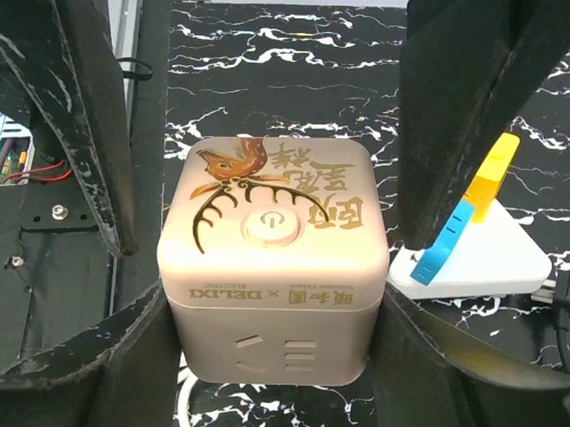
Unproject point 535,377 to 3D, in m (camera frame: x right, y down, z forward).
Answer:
(0.036, 0.024, 0.064)

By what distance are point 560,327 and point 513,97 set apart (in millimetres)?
355

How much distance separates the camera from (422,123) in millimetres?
126

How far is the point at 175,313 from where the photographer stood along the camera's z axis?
0.114 metres

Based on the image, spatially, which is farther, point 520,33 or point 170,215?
point 170,215

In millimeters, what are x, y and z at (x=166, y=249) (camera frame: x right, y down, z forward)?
(-28, 9, 106)

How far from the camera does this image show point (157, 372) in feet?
0.327

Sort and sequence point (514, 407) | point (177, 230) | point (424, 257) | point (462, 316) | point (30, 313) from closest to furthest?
point (514, 407), point (177, 230), point (424, 257), point (30, 313), point (462, 316)

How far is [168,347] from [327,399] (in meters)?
0.272

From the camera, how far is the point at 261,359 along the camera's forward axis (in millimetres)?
125

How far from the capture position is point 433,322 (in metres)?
0.098

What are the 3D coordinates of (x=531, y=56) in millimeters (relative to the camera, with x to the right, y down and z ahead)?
(51, -33, 94)

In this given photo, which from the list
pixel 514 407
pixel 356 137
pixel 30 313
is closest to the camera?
pixel 514 407

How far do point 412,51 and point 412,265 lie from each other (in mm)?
269

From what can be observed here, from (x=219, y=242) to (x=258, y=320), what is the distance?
0.075 ft

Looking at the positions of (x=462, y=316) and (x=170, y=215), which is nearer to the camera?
(x=170, y=215)

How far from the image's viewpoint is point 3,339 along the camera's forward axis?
0.344m

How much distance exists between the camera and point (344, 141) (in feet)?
0.453

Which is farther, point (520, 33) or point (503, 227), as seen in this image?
point (503, 227)

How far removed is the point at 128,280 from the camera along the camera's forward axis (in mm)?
387

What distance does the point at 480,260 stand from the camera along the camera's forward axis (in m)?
0.380

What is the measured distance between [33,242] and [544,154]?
538 mm

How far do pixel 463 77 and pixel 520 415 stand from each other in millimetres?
82
